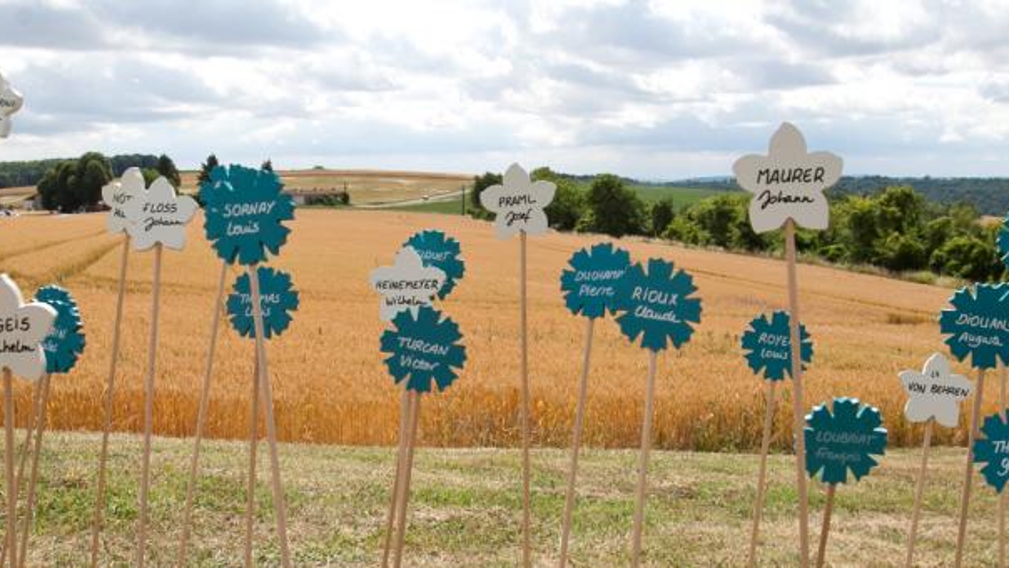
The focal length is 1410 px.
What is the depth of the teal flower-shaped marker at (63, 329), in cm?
405.5
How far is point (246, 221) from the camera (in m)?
3.709
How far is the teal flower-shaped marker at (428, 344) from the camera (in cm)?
376.4
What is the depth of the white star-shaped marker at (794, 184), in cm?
362.5
